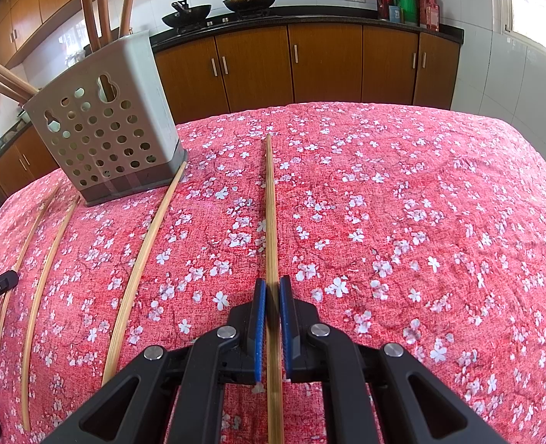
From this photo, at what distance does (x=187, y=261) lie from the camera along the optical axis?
14.9 cm

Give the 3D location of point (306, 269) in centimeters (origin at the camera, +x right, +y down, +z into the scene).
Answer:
(1.9, 2.8, 13.7)

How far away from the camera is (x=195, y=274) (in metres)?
0.14

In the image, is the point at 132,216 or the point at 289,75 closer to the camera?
the point at 132,216

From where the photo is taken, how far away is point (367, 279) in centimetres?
12.7

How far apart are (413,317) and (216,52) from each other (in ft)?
4.49

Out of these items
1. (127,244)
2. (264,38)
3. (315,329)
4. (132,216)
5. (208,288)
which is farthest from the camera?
(264,38)

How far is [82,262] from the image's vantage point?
155mm

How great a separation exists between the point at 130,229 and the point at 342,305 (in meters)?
0.17

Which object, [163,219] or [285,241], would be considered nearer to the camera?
[285,241]

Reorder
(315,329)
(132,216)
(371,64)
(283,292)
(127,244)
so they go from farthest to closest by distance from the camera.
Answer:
(371,64) → (132,216) → (127,244) → (283,292) → (315,329)

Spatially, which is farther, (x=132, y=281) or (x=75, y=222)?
(x=75, y=222)

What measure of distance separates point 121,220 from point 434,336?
249mm

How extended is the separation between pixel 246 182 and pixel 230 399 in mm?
160

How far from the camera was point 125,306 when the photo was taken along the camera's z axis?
0.12 m

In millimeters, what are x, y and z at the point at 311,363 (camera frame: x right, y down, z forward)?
(13, 46, 67)

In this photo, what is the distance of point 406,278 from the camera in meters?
0.12

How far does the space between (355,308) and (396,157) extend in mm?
161

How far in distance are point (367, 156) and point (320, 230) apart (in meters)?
0.11

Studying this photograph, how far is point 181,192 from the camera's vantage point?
0.20 m

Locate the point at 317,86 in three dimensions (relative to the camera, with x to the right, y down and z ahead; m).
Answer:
(0.260, -0.787, 1.206)

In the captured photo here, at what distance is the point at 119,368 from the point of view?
100 millimetres

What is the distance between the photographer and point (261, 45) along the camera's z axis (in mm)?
1005
